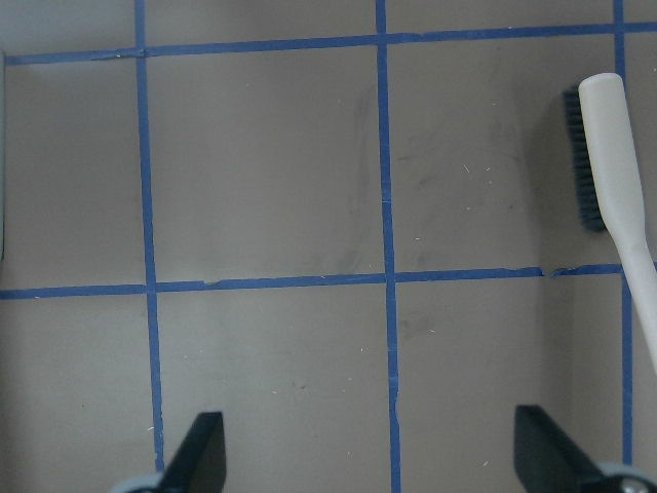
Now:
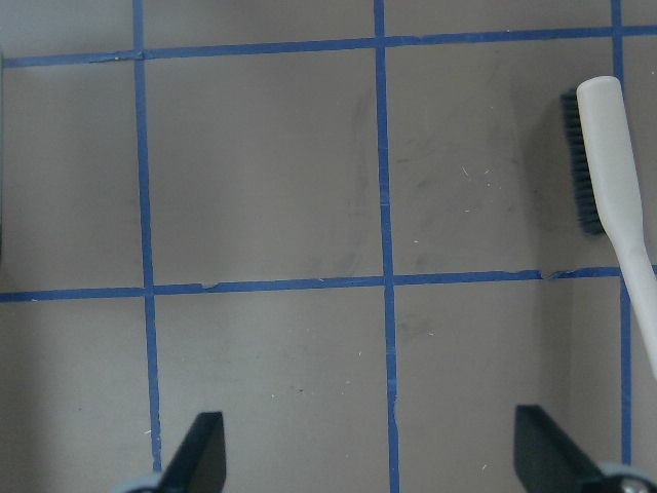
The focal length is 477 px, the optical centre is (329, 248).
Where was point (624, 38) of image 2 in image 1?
[626, 35]
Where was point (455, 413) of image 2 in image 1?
[456, 410]
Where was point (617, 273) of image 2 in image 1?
[618, 270]
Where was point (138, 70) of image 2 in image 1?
[139, 67]
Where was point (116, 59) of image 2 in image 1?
[118, 56]
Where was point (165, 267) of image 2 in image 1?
[167, 264]
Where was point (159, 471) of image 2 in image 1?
[161, 470]
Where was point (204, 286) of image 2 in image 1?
[206, 283]
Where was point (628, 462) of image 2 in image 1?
[629, 462]
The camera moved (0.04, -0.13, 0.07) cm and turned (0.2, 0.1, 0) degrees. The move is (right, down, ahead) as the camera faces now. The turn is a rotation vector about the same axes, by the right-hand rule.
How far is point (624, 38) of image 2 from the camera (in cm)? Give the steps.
Same point in image 1: (626, 35)
Lens distortion: small
With the camera's turn undone = (626, 35) rotated by (-0.2, -0.1, 0) degrees = (624, 37)
Disparity in y = 37 - 38 = -1 px, too small to triangulate
Depth by eye ≈ 46.1 cm
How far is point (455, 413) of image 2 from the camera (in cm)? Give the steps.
Same point in image 1: (456, 410)
Lens distortion: small
With the camera's turn undone = (456, 410) rotated by (-0.2, -0.1, 0) degrees = (455, 412)
Disparity in y = 412 - 413 = -1 px, too small to triangulate
Depth by eye ≈ 48.2 cm
